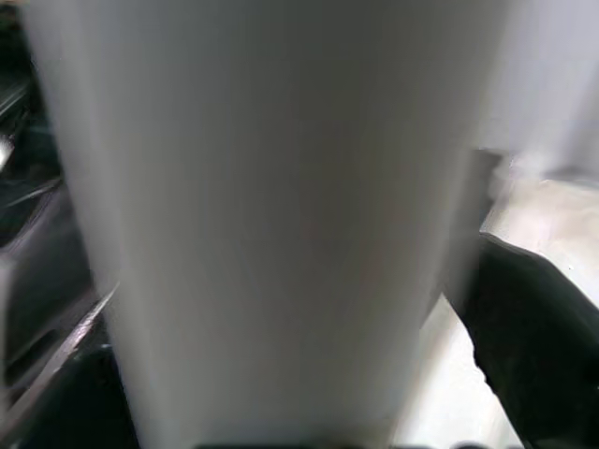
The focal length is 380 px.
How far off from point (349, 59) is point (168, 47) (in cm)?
2.0

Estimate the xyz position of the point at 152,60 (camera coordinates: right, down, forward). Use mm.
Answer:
(-17, -18, 43)

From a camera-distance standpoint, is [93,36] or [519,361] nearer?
[93,36]

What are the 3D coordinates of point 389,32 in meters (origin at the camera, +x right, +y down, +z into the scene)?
(0.010, -0.020, 0.041)

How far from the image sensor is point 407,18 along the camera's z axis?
1.60 inches

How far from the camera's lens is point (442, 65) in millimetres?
44

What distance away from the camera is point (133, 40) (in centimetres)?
4.2

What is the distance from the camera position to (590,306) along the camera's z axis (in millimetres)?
62

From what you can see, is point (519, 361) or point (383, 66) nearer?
point (383, 66)

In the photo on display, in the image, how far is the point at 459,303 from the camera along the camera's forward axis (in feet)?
0.277

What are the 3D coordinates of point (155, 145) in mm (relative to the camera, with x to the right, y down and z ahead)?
(-18, -9, 47)

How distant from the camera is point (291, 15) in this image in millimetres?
40

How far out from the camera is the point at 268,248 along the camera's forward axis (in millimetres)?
51

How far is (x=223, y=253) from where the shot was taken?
0.170 ft

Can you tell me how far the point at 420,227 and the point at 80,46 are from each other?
0.048 meters

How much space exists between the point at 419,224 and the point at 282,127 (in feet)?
0.076

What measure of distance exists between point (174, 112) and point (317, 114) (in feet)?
0.056

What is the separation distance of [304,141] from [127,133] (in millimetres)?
22

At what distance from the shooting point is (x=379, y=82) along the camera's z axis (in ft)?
0.142

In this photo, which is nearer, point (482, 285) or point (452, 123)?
point (452, 123)
